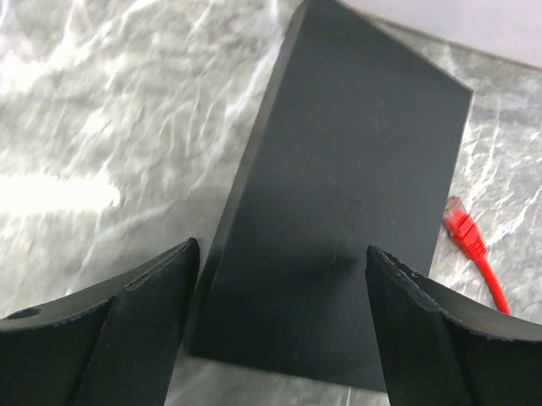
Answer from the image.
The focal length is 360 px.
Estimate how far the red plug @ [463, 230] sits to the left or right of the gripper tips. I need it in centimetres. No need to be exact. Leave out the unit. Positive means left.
-10
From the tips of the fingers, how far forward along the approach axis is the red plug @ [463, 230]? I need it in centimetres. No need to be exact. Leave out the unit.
4
